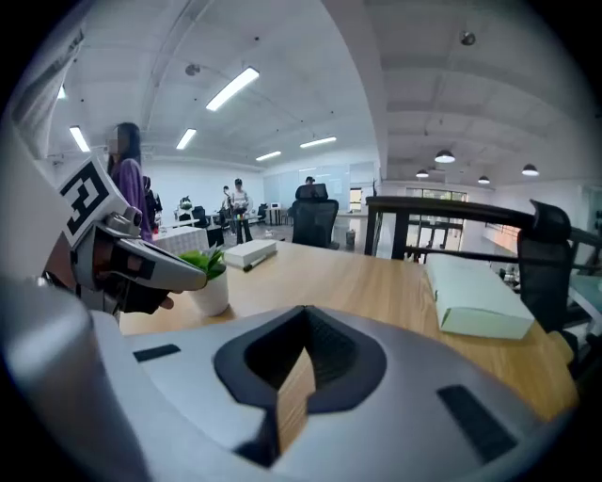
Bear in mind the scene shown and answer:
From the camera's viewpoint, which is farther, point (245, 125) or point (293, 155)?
point (293, 155)

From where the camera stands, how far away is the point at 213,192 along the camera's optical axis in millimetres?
5015

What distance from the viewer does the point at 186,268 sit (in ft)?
0.401

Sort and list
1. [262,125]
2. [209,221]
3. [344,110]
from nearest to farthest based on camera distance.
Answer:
[344,110]
[262,125]
[209,221]

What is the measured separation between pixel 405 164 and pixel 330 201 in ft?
18.847

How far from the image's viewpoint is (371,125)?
3.604m

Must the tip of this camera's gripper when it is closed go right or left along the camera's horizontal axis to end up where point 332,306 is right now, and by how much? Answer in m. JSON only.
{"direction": "right", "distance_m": 0.068}

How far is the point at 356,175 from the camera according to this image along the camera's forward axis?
4714 mm

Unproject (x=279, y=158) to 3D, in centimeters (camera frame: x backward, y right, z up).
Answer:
(-558.6, -116.8, 337.8)

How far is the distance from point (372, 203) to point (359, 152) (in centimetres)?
492.2

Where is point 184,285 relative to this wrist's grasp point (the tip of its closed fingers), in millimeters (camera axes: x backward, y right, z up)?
(-11, -122, 1)

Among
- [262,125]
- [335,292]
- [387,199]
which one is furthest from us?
[262,125]

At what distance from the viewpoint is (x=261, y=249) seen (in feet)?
1.978

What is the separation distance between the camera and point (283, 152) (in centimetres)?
543.7

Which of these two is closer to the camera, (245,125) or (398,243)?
(398,243)

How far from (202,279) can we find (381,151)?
380.5 centimetres

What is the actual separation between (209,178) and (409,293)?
21.839ft

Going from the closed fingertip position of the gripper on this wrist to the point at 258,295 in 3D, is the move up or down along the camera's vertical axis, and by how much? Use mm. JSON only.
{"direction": "down", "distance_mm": 107}

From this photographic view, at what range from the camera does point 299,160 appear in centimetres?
533.4

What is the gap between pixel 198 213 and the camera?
444.4 cm

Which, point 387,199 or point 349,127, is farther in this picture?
point 349,127

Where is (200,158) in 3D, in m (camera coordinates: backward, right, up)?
(-4.112, -3.928, 2.900)

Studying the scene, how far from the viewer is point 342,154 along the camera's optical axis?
4632 millimetres

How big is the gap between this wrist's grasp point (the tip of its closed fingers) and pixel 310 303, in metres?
0.249

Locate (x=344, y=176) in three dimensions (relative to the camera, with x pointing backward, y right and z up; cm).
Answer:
(-484.9, 138.4, 221.1)

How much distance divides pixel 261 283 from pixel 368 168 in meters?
5.307

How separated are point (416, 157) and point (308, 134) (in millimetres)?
4239
